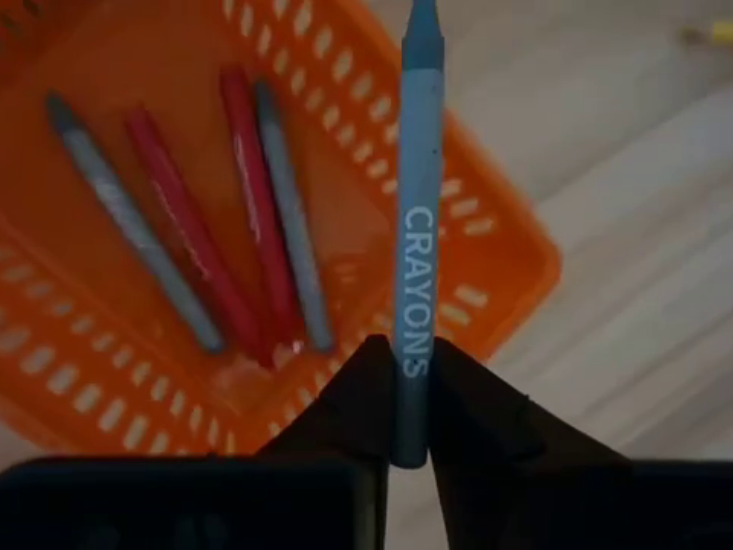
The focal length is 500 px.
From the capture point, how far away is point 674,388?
218 millimetres

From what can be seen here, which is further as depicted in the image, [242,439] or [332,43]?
[242,439]

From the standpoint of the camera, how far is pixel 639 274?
0.206 meters

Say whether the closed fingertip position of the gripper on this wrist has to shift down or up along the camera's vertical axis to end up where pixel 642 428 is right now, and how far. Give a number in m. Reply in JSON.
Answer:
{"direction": "down", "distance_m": 0.048}

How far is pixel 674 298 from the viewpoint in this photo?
8.35 inches

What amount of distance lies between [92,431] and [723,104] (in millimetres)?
258

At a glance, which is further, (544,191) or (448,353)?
(544,191)

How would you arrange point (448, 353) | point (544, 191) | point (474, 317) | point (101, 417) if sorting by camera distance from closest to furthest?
point (448, 353) < point (101, 417) < point (474, 317) < point (544, 191)

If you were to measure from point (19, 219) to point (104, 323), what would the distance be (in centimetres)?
3.7

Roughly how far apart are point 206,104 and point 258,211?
0.117 feet

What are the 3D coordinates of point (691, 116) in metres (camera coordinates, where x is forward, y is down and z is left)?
(0.204, -0.066, -0.135)

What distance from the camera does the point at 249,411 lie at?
0.163 metres

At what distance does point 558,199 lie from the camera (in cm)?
19.1

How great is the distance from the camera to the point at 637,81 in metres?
0.195

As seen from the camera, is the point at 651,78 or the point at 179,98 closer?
the point at 179,98

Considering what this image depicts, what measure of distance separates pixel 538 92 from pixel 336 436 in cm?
16.4

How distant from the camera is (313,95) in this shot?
152 millimetres

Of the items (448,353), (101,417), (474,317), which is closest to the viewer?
(448,353)

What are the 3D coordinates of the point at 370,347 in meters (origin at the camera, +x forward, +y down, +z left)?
(0.098, 0.014, -0.001)

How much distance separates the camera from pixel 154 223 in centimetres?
15.1

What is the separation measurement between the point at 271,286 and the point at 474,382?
92 millimetres

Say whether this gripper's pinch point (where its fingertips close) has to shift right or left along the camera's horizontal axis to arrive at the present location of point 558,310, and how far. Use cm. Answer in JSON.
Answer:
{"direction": "right", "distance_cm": 6.6}

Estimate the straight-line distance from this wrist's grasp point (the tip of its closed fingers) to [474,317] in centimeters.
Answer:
3.6

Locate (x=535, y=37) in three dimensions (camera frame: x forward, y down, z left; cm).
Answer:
(18.1, -8.7, -6.2)

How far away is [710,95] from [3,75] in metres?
0.254

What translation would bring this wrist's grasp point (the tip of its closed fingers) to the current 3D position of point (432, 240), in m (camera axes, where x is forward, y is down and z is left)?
(-0.021, -0.026, -0.001)

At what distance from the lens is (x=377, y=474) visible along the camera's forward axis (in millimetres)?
64
